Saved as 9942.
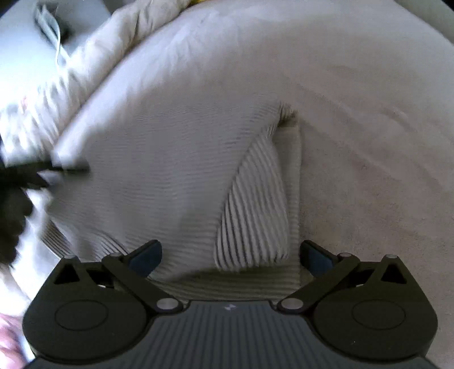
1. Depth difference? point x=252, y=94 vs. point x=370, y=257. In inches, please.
About 4.3 inches further away.
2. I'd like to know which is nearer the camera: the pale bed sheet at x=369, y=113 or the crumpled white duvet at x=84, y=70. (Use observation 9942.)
It's the pale bed sheet.
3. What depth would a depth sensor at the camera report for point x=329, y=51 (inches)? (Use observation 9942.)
Its depth is about 10.0 inches.
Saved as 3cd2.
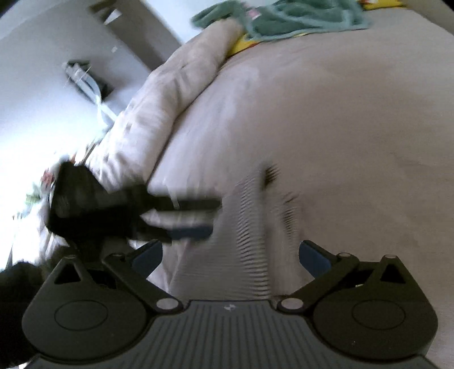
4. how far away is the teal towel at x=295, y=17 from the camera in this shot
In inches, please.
Somewhere near 24.5 inches.
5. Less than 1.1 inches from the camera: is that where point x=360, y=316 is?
No
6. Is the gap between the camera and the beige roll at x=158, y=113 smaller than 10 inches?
No
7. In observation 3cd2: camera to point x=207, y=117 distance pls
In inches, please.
I'd say 26.0 inches.
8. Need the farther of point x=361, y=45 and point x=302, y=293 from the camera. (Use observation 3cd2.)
Point x=361, y=45 is further.
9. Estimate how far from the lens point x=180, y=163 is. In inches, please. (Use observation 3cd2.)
I'd estimate 23.3 inches.
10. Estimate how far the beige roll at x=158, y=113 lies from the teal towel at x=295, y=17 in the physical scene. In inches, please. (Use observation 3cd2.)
~27.2 inches
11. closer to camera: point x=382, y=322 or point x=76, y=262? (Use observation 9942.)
Point x=382, y=322 is the nearer one.
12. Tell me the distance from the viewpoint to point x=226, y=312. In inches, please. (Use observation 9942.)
Looks like 2.1 inches.
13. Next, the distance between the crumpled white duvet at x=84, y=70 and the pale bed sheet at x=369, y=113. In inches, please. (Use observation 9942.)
Roughly 26.4 inches.
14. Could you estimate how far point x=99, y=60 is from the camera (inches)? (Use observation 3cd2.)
The camera is 74.8 inches from point x=99, y=60.
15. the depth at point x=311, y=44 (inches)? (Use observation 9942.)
Maybe 10.8 inches.
